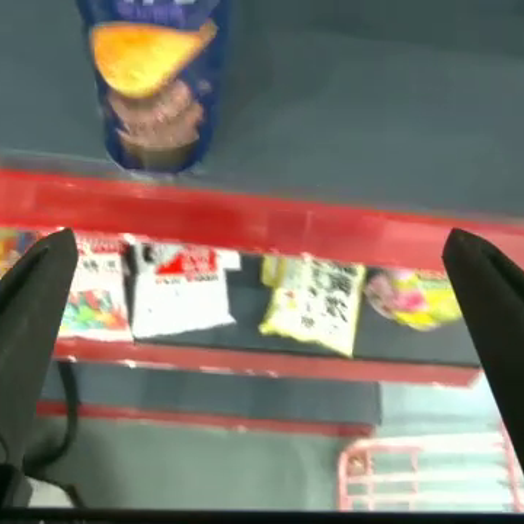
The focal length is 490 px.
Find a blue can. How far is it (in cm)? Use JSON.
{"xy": [156, 38], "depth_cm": 18.9}
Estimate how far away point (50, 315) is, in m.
0.106
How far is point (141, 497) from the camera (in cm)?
107.2
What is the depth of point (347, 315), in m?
0.697
